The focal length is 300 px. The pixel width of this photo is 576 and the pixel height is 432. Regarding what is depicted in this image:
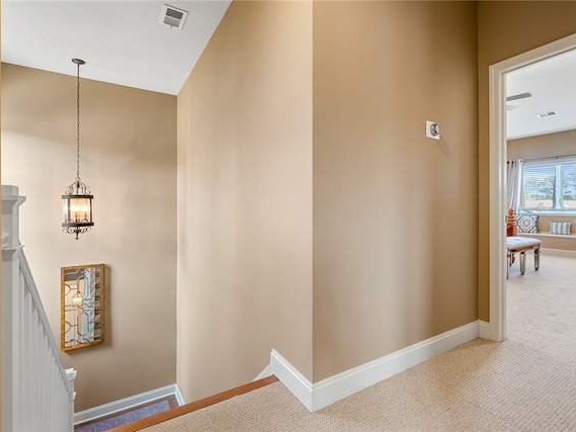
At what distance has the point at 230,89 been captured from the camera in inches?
98.8

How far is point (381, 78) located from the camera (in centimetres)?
172

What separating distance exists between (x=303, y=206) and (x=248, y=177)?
0.75 m

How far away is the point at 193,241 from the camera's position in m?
3.67

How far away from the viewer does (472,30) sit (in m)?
2.23

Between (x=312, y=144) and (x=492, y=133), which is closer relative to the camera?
(x=312, y=144)

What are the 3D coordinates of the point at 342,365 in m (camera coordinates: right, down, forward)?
(0.29, 0.78, 1.58)

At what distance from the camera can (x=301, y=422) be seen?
4.63 ft

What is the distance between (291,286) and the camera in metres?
1.65

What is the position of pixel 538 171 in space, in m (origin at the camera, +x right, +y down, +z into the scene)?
(6.13, -1.09, 7.34)

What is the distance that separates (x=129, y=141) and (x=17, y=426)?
3.72 m

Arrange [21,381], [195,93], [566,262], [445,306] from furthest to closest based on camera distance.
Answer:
1. [566,262]
2. [195,93]
3. [445,306]
4. [21,381]

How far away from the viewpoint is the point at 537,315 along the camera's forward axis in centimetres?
278

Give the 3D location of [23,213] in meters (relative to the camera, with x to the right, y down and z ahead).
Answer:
(-3.13, -0.02, 3.67)

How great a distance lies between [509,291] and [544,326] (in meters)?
1.27

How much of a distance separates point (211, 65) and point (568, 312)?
4.19m

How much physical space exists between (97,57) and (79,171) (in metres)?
1.42

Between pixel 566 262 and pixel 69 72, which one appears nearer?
pixel 69 72

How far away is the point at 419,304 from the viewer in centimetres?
190

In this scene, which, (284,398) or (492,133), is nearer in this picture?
(284,398)

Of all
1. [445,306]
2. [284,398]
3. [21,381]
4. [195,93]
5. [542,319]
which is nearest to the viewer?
[21,381]

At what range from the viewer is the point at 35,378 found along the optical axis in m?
1.43

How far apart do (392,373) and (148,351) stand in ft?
12.4
